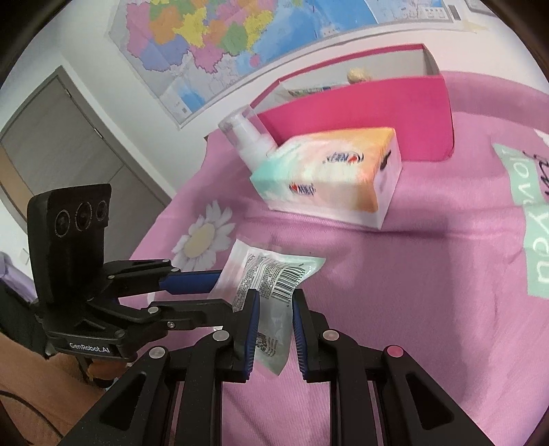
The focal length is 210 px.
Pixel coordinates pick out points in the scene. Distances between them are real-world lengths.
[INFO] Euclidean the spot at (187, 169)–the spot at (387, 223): 42.3 inches
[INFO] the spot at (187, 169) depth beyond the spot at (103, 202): 33.9 inches
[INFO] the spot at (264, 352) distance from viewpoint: 4.5 inches
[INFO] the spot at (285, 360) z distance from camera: 4.3 inches
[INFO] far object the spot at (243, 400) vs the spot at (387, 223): the spot at (387, 223)
